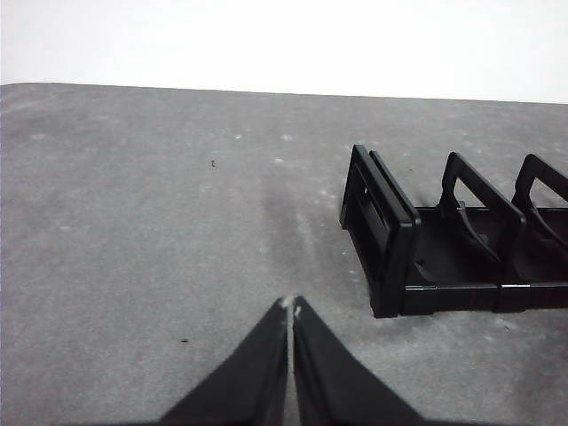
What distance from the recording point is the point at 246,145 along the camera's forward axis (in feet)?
1.686

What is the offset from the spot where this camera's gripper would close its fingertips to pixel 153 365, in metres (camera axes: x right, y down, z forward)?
(-0.081, 0.059, 0.114)

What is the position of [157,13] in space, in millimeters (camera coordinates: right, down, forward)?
(-207, -312, 631)

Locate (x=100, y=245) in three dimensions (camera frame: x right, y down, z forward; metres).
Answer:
(-0.153, 0.026, 0.327)

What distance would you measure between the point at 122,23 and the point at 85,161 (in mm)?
309

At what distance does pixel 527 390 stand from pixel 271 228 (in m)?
0.220

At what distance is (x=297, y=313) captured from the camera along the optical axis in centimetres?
11.1

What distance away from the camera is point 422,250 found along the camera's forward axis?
0.337 meters

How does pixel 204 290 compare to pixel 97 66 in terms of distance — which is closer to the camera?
pixel 204 290

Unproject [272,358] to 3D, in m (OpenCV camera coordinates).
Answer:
(-0.004, 0.031, 0.087)

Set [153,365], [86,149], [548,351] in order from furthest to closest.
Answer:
1. [86,149]
2. [548,351]
3. [153,365]

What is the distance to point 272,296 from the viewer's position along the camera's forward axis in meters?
0.291

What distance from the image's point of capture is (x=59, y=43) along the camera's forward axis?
25.24 inches

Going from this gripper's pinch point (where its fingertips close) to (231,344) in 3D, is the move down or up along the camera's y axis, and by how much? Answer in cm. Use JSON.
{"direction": "down", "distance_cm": 5.3}

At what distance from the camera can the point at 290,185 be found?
1.413ft

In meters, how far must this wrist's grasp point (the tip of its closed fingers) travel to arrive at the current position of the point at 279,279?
0.185

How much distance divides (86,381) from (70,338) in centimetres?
3.6

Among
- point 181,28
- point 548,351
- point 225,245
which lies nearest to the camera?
point 548,351

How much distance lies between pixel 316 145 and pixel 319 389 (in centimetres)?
46.8

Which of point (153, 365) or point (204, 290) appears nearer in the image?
point (153, 365)

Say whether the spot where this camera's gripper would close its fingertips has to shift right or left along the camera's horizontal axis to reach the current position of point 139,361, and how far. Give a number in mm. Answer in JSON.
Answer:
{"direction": "left", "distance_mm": 90}

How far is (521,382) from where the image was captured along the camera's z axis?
0.246 metres

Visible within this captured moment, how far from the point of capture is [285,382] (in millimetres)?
113

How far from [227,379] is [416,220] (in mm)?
192

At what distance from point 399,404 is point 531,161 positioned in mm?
343

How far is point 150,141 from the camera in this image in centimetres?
50.2

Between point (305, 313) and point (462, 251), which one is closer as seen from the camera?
point (305, 313)
